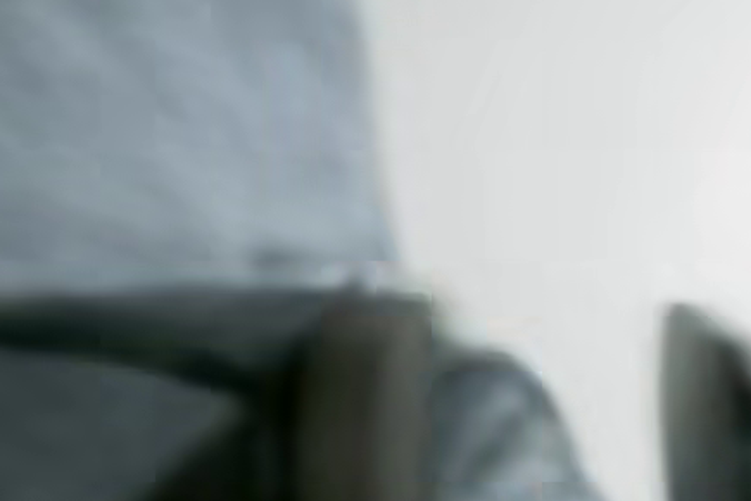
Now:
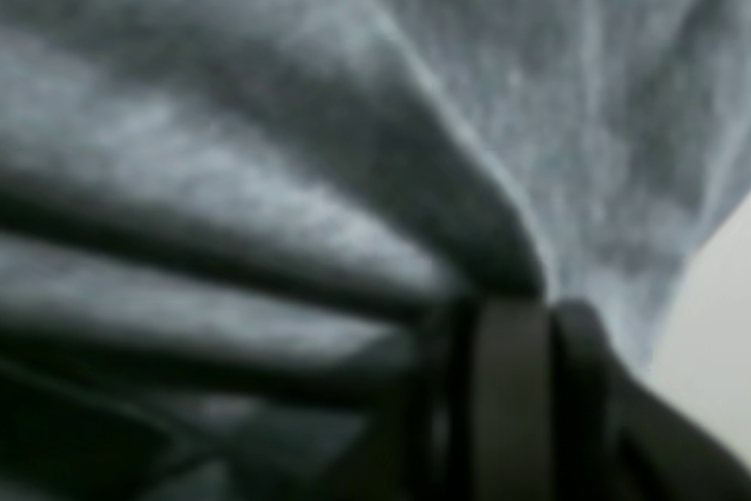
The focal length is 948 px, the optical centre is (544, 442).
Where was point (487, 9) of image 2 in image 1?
out of view
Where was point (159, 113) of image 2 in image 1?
out of view
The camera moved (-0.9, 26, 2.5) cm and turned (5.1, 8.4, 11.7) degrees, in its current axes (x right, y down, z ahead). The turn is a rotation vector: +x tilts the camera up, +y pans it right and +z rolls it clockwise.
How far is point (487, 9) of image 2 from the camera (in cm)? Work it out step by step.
In image 1: out of view, so can't triangulate
Depth by eye ≈ 12.3 cm
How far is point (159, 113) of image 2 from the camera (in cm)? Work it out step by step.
In image 1: out of view, so can't triangulate
Depth by eye ≈ 10.8 cm
